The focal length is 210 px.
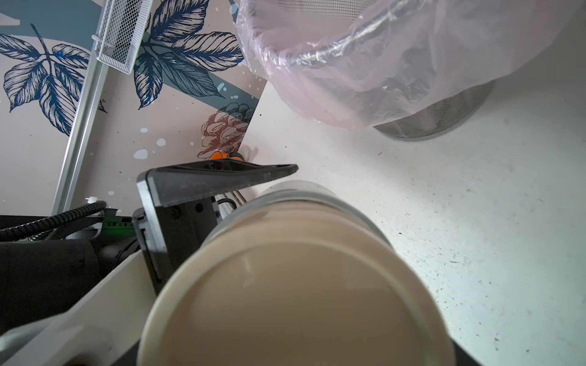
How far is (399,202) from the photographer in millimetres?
345

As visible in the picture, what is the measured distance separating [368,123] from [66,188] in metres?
0.699

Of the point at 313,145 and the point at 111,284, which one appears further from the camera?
the point at 313,145

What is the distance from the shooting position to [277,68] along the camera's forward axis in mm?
179

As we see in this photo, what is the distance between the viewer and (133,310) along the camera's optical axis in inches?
4.14

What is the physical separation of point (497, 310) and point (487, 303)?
1.1 centimetres

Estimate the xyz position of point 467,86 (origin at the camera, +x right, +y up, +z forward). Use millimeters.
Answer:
(150, 76, 177)

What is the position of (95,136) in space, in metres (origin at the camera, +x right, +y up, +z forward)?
(-0.492, 0.103, 0.509)

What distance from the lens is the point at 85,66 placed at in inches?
17.59

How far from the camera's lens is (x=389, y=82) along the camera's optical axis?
0.171 meters

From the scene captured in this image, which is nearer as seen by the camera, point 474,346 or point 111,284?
point 111,284

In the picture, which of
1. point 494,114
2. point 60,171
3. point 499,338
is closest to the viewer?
point 499,338

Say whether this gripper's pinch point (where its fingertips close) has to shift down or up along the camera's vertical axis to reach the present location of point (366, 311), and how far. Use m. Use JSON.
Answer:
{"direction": "up", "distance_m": 0.018}

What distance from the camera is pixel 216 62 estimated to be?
595 mm

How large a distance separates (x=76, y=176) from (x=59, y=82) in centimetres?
19.9

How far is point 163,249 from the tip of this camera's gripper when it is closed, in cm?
8.3

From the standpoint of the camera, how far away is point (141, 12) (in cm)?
41.7

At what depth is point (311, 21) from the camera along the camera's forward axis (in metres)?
0.277

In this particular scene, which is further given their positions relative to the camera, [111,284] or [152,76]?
[152,76]

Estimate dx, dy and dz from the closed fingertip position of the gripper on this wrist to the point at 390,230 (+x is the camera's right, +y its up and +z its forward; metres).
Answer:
(0.163, -0.027, 0.253)

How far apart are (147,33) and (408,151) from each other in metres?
0.620

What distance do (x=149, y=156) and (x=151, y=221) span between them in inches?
23.52

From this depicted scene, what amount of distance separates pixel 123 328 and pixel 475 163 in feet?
1.302

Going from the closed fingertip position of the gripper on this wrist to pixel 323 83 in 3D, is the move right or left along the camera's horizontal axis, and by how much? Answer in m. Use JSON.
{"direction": "right", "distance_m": 0.024}

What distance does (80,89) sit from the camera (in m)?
0.457

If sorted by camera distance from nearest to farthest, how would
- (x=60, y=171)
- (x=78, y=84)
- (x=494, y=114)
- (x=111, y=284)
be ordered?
1. (x=111, y=284)
2. (x=494, y=114)
3. (x=78, y=84)
4. (x=60, y=171)

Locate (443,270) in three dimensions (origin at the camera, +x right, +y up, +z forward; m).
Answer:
(0.215, -0.121, 0.295)
